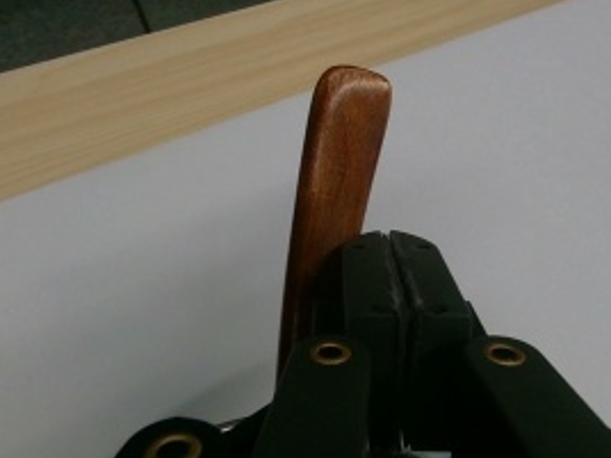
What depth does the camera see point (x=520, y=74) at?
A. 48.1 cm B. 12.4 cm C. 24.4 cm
C
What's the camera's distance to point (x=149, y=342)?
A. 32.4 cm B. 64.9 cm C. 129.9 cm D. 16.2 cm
D
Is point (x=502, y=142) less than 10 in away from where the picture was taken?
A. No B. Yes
B
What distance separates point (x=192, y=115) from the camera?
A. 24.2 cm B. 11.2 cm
A
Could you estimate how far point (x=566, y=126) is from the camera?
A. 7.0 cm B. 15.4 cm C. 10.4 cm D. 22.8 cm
D
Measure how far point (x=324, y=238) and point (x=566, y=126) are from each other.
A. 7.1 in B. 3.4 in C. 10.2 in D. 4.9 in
A
